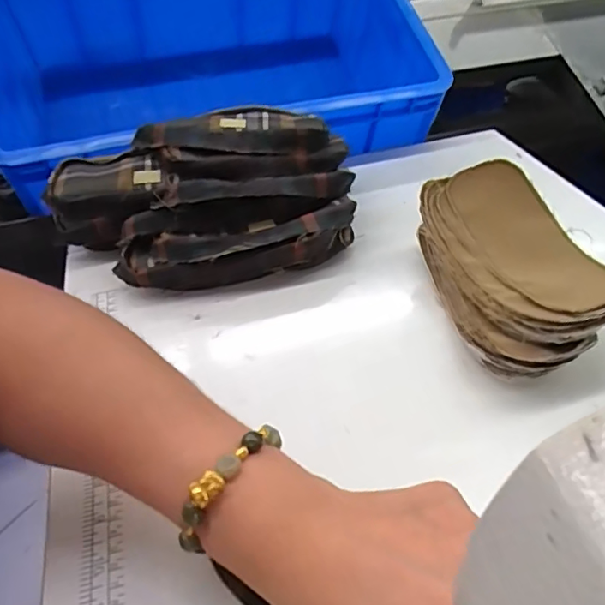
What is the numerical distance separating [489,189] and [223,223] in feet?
0.776

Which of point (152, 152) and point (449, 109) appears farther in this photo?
point (449, 109)

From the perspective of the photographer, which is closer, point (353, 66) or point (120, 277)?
point (120, 277)

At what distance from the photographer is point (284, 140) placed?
514mm

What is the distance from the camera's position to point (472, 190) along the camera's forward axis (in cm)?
47.6

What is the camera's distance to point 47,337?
26.2cm

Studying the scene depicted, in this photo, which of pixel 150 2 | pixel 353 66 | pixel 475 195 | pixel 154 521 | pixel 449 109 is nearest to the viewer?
pixel 154 521

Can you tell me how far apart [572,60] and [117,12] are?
0.758m

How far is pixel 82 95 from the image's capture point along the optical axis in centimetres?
82.8

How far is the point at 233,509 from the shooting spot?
0.232m

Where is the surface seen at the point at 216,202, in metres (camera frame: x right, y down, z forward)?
(-0.075, -0.087, 0.469)

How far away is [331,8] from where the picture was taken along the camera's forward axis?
0.850 m

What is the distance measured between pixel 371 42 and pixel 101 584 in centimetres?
78.7

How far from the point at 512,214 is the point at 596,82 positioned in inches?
24.74

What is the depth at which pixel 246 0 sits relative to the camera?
0.817 m

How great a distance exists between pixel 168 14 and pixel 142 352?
2.263 ft

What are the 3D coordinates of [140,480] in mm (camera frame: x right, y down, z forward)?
(-73, 80, 243)

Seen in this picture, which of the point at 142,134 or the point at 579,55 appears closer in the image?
the point at 142,134

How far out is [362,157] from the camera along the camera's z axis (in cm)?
67.7

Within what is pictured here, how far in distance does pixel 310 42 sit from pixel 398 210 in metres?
0.479

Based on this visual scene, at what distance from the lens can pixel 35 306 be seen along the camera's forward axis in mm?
280

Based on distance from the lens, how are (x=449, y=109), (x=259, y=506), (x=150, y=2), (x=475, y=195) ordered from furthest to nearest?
(x=449, y=109) > (x=150, y=2) > (x=475, y=195) > (x=259, y=506)

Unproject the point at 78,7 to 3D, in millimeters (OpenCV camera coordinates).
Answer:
(-319, -420, 766)
